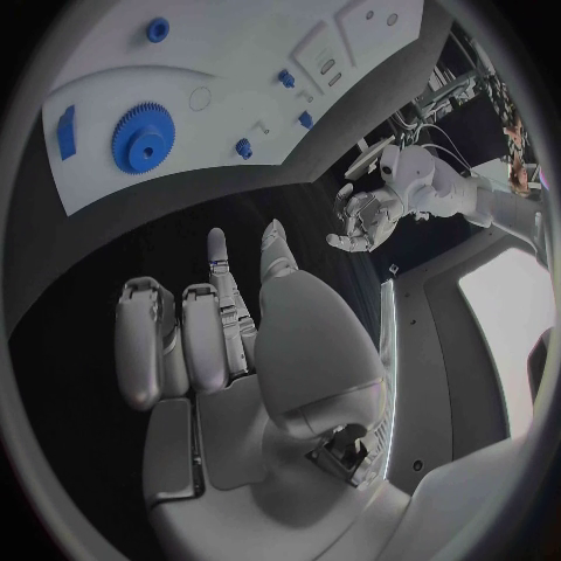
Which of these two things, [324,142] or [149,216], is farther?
[324,142]

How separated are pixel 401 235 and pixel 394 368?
6.350 ft

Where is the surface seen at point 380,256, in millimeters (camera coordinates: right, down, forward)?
(2028, -377, 2650)

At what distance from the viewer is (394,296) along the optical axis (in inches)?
91.63

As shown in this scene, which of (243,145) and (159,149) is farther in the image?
(243,145)

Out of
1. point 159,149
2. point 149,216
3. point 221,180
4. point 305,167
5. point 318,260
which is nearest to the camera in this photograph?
point 159,149

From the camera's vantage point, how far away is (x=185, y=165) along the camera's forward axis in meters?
0.164

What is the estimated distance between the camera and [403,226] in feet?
7.164

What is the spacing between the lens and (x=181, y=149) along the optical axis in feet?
0.454

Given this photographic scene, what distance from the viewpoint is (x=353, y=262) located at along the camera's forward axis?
175.1 cm

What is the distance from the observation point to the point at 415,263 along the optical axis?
2293mm

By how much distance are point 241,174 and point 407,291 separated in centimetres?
298.5

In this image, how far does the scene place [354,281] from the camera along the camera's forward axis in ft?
5.318

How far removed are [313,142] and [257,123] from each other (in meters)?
0.224

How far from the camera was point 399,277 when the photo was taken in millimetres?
2564

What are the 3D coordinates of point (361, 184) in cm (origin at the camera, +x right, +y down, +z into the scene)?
(143.5, -130.4, 222.0)

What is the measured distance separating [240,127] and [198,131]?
63 millimetres

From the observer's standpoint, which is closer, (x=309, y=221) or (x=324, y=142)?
(x=324, y=142)

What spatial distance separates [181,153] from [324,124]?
0.313m

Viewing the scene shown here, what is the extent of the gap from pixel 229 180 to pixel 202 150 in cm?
11.7

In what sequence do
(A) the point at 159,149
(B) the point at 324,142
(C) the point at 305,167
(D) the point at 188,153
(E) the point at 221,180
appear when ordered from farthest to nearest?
(C) the point at 305,167 → (B) the point at 324,142 → (E) the point at 221,180 → (D) the point at 188,153 → (A) the point at 159,149

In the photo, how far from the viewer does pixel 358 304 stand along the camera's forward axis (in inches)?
60.33

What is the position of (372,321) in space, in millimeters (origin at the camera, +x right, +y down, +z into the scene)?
(1252, 434, 1798)
